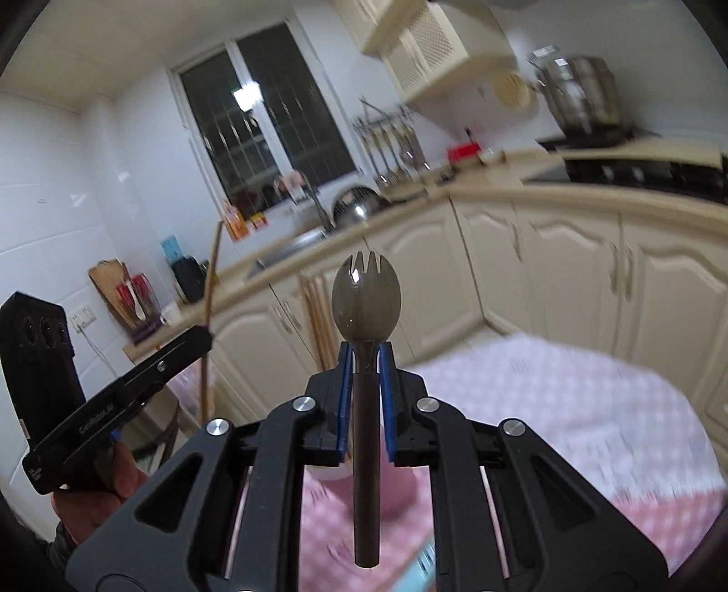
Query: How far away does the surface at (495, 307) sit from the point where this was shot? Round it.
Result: 1.27 m, roughly.
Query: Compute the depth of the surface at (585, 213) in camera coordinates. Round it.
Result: The depth is 0.54 m.
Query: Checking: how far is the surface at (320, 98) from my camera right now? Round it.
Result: About 1.51 m from the camera.
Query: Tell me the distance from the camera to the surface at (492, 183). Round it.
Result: I'd estimate 0.97 m.
